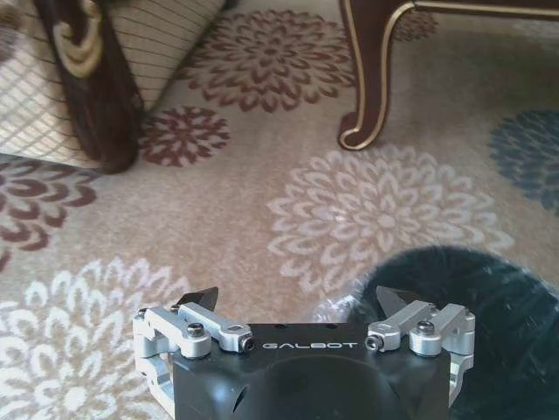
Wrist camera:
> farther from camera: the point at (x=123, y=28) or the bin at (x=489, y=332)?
The point at (x=123, y=28)
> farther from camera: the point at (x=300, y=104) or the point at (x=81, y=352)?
The point at (x=300, y=104)
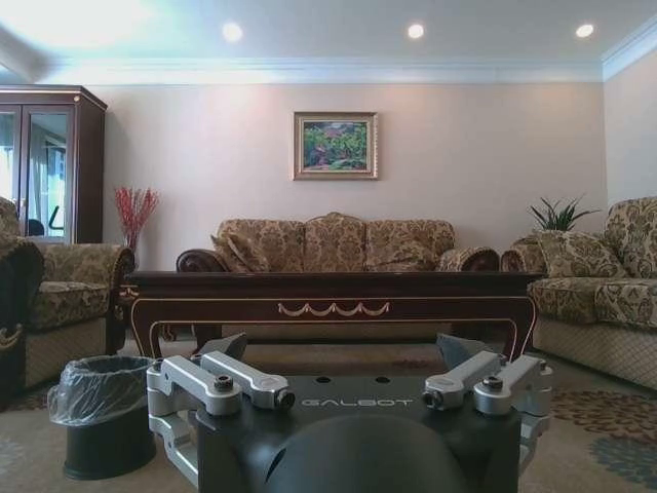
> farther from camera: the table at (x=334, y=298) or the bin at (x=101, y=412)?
The table
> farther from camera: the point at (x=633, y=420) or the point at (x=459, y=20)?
The point at (x=459, y=20)
